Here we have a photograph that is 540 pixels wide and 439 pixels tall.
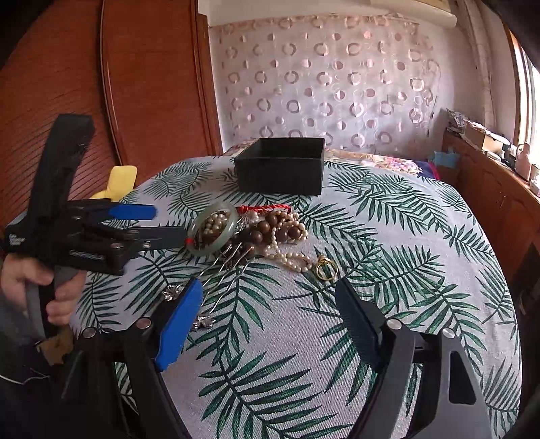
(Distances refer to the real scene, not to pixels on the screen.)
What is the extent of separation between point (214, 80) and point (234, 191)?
233.0 centimetres

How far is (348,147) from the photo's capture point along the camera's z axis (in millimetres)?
1924

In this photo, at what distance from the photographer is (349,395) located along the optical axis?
0.314ft

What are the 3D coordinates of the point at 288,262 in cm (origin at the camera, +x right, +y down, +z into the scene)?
(1.9, 3.3, 19.6)

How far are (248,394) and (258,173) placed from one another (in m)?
0.270

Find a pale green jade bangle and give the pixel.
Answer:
(233, 220)

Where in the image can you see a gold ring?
(326, 270)

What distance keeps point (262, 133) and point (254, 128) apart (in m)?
0.106

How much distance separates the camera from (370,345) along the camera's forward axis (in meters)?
0.064

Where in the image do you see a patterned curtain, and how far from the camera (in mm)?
(338,84), 1571 mm

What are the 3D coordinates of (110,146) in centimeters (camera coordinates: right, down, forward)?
(-73.5, -38.1, 70.7)

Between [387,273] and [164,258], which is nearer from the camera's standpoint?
[387,273]

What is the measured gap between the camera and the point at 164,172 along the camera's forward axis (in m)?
0.470

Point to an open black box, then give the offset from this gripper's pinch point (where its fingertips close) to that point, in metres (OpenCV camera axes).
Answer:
(280, 169), offset (0.016, -0.118, 0.154)

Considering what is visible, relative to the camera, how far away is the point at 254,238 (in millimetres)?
207

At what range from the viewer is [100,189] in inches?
27.88

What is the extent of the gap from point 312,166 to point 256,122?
2.134 metres

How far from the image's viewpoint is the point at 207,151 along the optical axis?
4.529ft

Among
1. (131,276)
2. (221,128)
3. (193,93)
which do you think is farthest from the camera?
(221,128)

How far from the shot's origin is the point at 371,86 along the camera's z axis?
1450 mm

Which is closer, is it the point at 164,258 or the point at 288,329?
the point at 288,329

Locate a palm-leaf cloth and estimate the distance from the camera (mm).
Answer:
(405, 236), 207 mm
